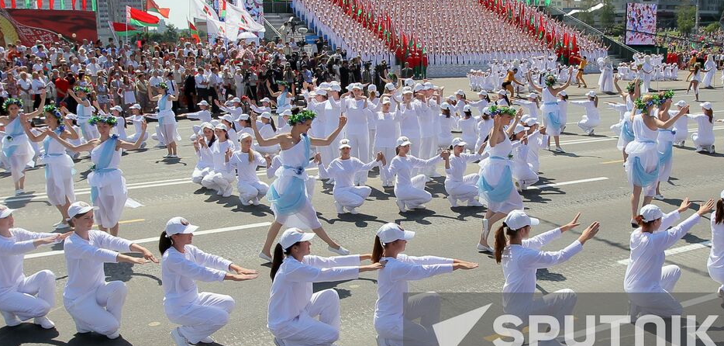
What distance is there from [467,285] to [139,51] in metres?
26.6

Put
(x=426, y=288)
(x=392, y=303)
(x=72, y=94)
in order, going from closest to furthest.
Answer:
1. (x=392, y=303)
2. (x=426, y=288)
3. (x=72, y=94)

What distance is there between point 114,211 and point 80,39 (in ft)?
106

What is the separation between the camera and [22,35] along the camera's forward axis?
3639 cm

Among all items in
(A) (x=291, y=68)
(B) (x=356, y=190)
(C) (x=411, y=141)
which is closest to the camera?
(B) (x=356, y=190)

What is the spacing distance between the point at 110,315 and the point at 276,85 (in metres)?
23.6

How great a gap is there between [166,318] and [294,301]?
1.91 metres

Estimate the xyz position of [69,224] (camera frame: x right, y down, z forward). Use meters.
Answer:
(-4.49, 0.79, 10.98)

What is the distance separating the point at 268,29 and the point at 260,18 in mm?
2539

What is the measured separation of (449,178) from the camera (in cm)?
1210

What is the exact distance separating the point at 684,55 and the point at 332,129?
41992mm

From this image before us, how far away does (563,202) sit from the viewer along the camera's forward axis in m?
12.6

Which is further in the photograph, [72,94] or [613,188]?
[72,94]

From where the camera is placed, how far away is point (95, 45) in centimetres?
3665

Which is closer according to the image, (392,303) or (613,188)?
(392,303)

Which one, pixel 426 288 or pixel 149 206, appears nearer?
pixel 426 288

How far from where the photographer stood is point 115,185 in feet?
31.3

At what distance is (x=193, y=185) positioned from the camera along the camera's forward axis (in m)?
14.5

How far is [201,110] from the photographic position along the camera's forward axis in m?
19.3

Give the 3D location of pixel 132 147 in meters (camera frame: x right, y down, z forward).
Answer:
(-3.21, -0.36, 10.01)

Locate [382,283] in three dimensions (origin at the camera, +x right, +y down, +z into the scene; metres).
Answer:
(0.18, 0.95, 6.10)

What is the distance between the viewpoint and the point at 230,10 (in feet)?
110

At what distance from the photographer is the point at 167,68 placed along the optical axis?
2837 centimetres
